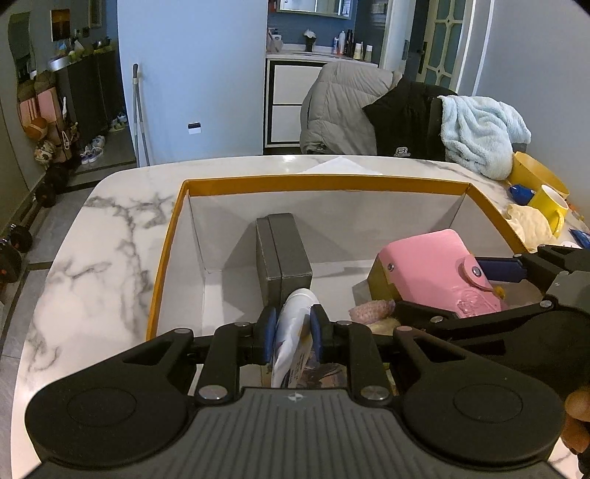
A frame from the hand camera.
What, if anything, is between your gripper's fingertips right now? A white, rounded-ended object
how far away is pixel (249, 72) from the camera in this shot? 114.5 cm.
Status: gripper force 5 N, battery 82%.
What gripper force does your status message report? 5 N
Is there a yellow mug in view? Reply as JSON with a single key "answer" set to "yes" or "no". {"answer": "yes"}
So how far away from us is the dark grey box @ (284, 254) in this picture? 19.0 cm.
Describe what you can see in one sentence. A black gripper with blue tips reaches into an open white box with an orange-brown rim, which holds several items and sits on a marble-patterned table in a home.
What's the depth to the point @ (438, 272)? 18.3 cm.
